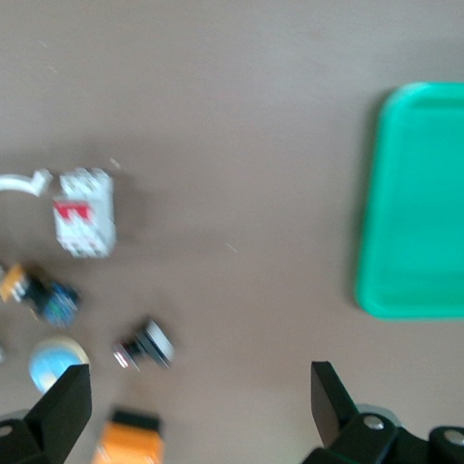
TCP delta to the green tray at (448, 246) (millimetres; count right and down and forward as positive):
[283, -11, 287]
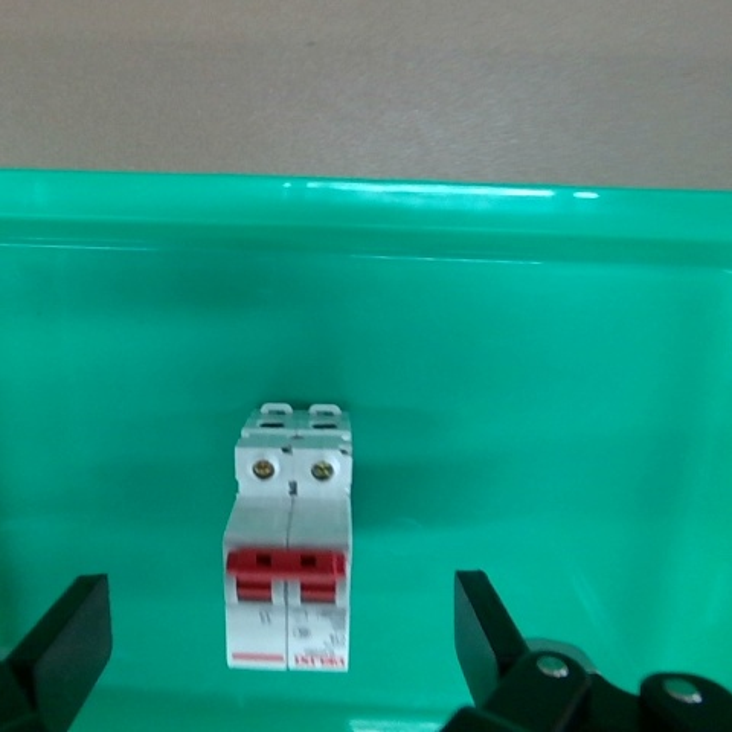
TCP delta to the green tray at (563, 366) (millimetres; positive means right and down and forward):
[98, -55, 52]
